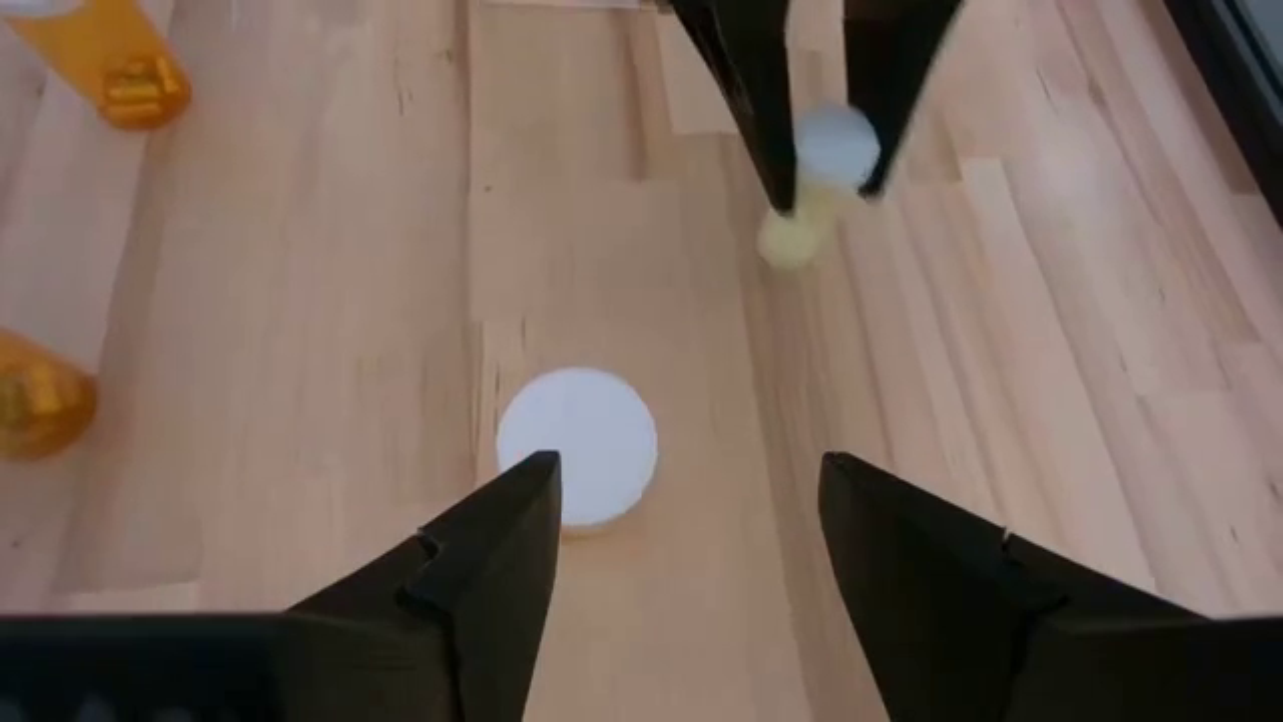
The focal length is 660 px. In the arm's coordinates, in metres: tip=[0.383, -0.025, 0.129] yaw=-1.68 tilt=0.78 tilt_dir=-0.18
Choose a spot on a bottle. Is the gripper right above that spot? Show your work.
Bottle: pixel (95, 39)
Spot straight below the gripper: (638, 571)
Gap right in the picture: about -0.212 m
Gap up in the picture: about 0.186 m
Picture right, in the arm's axes = (cos(yaw), sin(yaw)) = (cos(-1.68), sin(-1.68)) = (-0.109, -0.994)
Picture up, in the arm's axes = (-sin(yaw), cos(yaw)) = (0.994, -0.109)
Move = gap right * picture right + gap up * picture up = -0.212 * (-0.109, -0.994) + 0.186 * (0.994, -0.109) = (0.208, 0.190) m
Goal = tip + move = (0.383, -0.025) + (0.208, 0.190) = (0.591, 0.165) m
Length of the move = sqrt(0.208^2 + 0.190^2) = 0.282 m
Lined up (within 0.02 m)? 0.282 >= 0.02, so no
